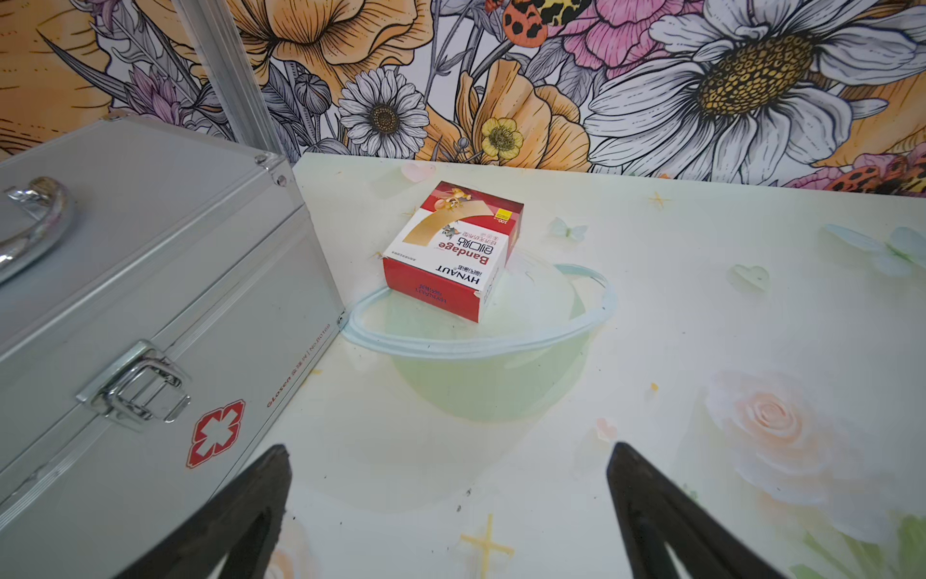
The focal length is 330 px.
left or right to line up w/ the metal case at [150, 275]? Tell me briefly. -> Left, as far as I can tell.
Please report the left/right offset of the translucent bowl at [603, 300] from the gripper. I need it in millimetres. Tell me briefly. -> About 154mm right, I think.
Distance, please: fingertips to the glossy cardboard bandage box at [454, 251]. I need it in millimetres. Tell me briefly. -> Close to 229mm.
How much approach distance remains between the fingertips and the metal case at [150, 275]? I need it in millimetres. Tell me briefly. -> 71mm or so.
Up or down, going by the wrist camera, to point the end effector at the metal case at [150, 275]? Tell me briefly. -> Up in the wrist-cam view.
